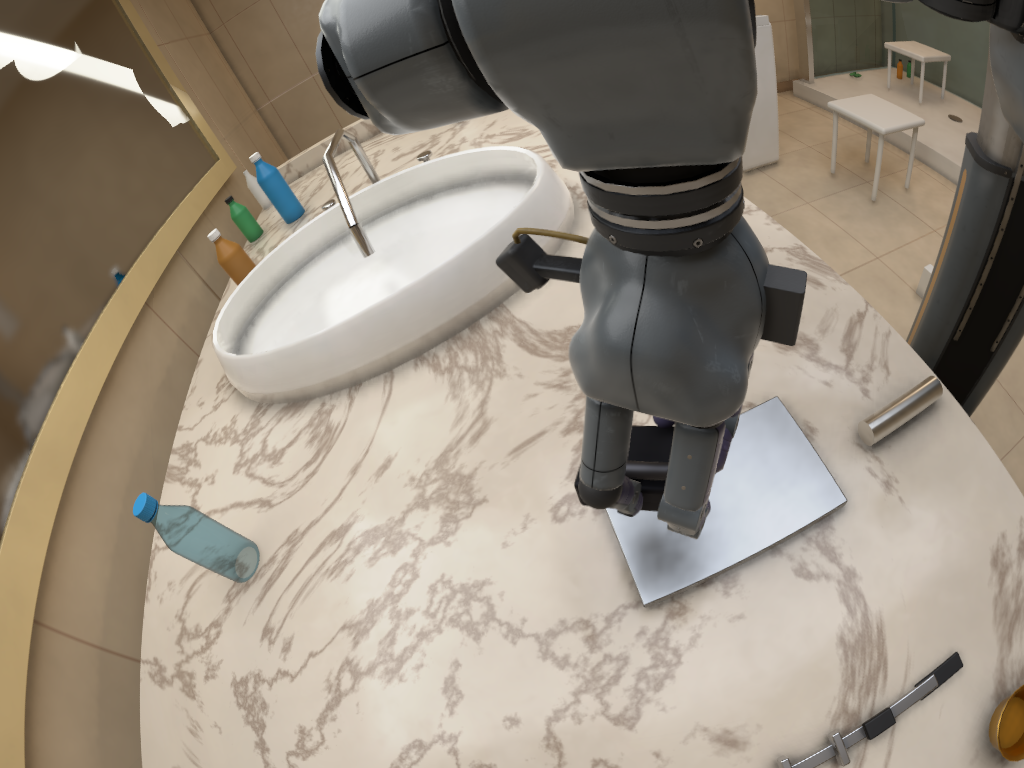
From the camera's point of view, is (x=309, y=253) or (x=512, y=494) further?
(x=309, y=253)

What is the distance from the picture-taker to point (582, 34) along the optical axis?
0.087m

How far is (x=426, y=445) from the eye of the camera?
0.570 m

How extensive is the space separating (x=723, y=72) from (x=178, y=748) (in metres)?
0.838

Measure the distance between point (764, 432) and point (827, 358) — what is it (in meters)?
0.140

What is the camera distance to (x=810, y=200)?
1.869 metres

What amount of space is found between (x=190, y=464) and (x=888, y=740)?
107.9 centimetres

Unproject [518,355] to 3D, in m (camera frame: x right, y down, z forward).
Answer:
(0.009, -0.038, 0.612)

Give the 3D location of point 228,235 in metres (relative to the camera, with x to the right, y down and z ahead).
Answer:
(-1.139, -0.597, 1.545)

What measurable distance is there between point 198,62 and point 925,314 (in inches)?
115.88

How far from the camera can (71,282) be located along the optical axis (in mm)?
699

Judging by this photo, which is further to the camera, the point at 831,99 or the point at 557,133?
the point at 831,99

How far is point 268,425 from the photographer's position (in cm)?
70.7

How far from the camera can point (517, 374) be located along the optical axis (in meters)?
0.592

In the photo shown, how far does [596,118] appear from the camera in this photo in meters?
0.111

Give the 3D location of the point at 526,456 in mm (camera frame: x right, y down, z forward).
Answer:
(16, 81, 513)

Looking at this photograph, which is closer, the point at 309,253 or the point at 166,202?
the point at 309,253

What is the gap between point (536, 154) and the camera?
0.754 meters

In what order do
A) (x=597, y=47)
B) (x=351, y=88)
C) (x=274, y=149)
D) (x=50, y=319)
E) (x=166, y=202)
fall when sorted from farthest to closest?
(x=274, y=149), (x=166, y=202), (x=50, y=319), (x=351, y=88), (x=597, y=47)

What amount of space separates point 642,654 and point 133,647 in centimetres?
94.2

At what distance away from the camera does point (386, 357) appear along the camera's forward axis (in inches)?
26.02

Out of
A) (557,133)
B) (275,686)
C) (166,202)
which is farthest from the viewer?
(166,202)

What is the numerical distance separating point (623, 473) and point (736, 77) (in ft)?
0.596
